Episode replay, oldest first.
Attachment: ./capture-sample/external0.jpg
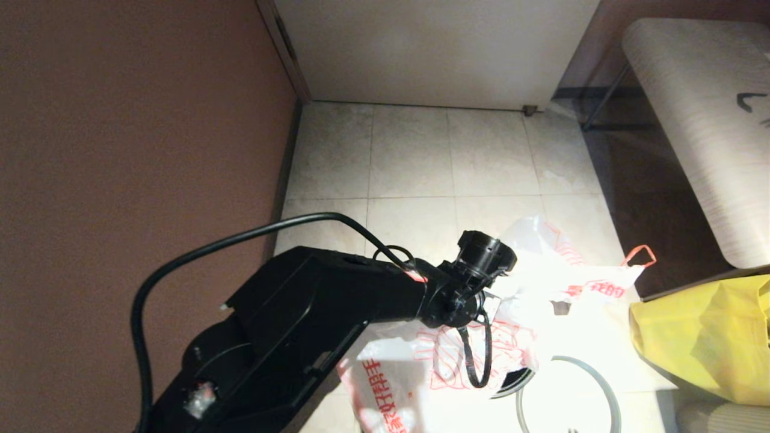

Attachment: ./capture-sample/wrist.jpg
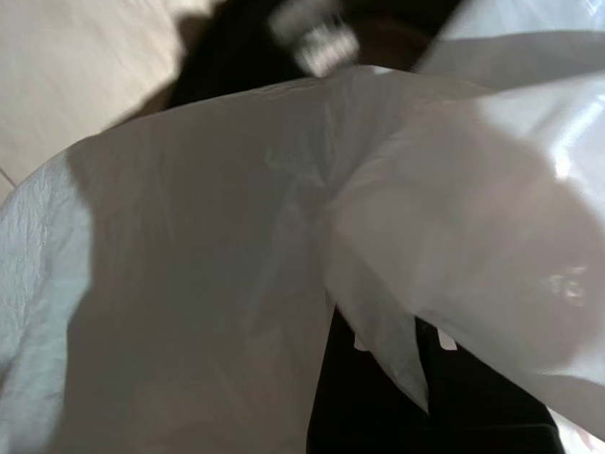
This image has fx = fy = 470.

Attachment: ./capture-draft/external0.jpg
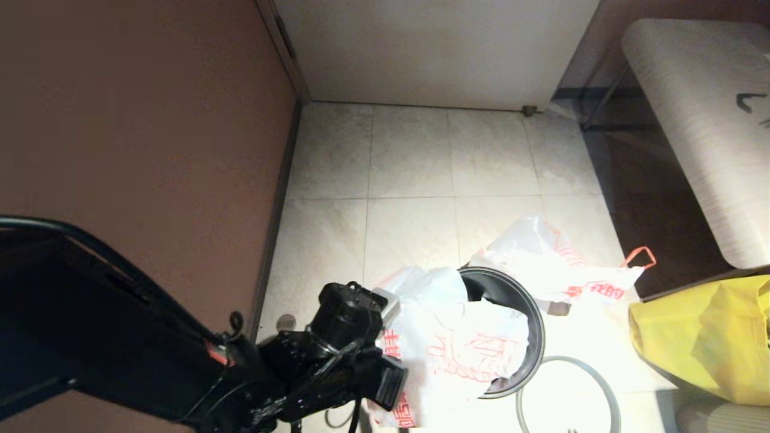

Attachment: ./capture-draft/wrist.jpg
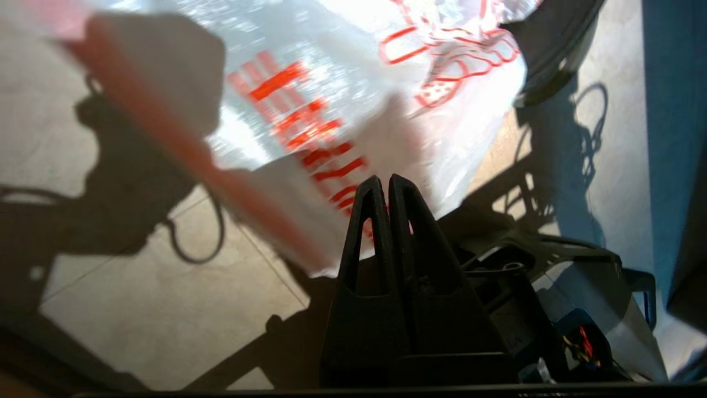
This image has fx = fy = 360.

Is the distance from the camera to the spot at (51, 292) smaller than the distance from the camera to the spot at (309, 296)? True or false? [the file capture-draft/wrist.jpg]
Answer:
True
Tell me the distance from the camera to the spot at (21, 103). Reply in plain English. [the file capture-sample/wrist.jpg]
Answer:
The depth at the spot at (21, 103) is 41.4 cm.
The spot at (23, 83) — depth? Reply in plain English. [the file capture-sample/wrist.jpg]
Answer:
The range from the camera to the spot at (23, 83) is 41.0 cm.
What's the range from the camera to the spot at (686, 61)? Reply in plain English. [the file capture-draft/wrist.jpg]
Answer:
The range from the camera to the spot at (686, 61) is 69.9 cm.
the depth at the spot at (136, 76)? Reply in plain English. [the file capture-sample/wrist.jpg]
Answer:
Seen from the camera, the spot at (136, 76) lies at a depth of 41.2 cm.
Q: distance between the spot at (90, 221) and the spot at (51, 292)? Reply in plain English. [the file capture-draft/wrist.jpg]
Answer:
The distance from the spot at (90, 221) to the spot at (51, 292) is 11.1 cm.
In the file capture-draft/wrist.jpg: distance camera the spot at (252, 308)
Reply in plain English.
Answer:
The camera is separated from the spot at (252, 308) by 56.7 cm.
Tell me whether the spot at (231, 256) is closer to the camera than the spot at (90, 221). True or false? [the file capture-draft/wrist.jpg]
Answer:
False
